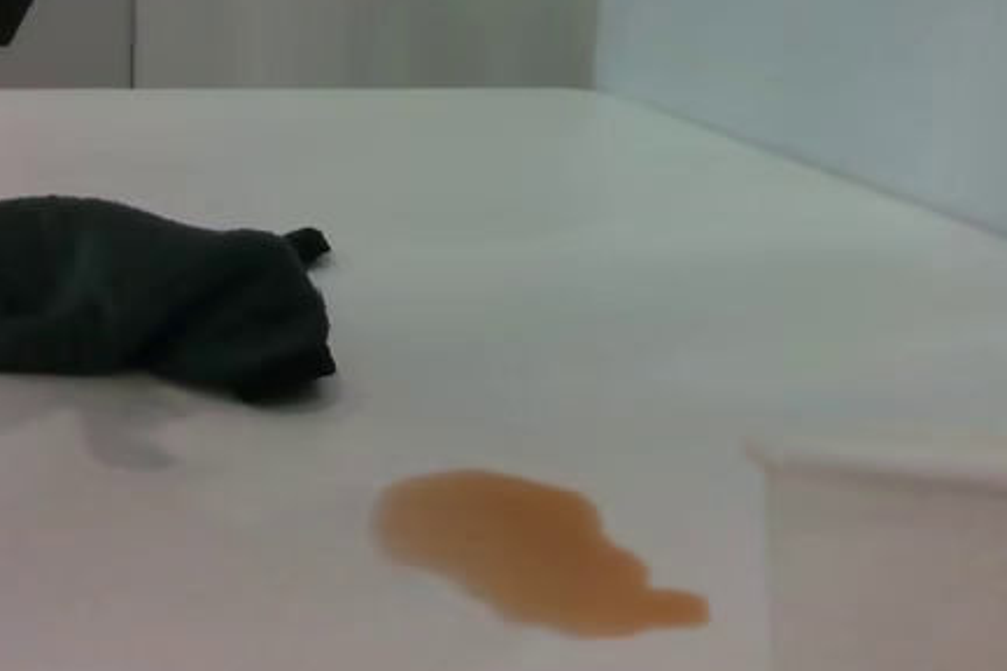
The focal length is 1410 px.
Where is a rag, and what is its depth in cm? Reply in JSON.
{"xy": [122, 287], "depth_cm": 35.9}
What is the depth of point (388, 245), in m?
0.510
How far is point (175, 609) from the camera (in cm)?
26.7
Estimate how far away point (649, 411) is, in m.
0.386
